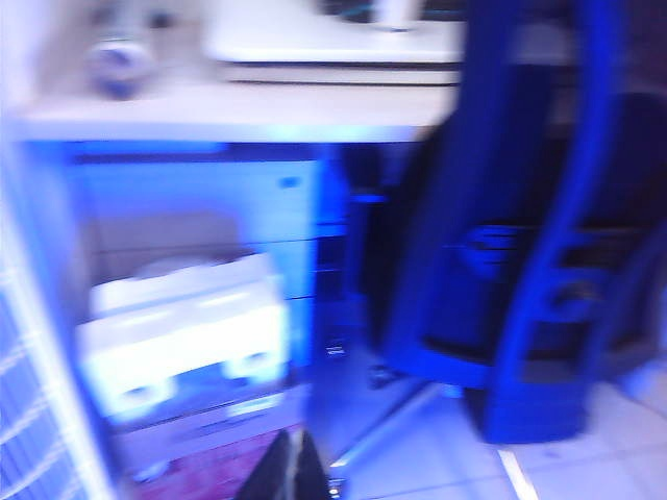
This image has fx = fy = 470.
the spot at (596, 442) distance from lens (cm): 109.4
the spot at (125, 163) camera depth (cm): 75.4
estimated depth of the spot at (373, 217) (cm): 75.3
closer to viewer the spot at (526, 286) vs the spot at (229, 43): spot at (526, 286)
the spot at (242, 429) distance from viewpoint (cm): 79.9
